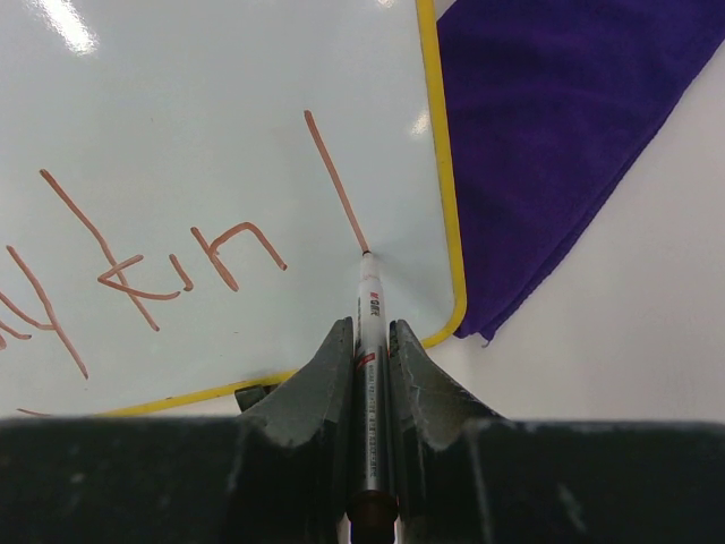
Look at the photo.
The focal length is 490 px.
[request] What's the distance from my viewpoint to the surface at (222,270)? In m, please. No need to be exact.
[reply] 0.21 m
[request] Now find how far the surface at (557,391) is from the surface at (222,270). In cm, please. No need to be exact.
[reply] 17 cm
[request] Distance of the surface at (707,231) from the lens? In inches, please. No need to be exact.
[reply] 10 in
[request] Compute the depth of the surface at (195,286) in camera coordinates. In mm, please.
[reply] 213 mm
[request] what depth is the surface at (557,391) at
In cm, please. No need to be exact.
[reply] 24 cm
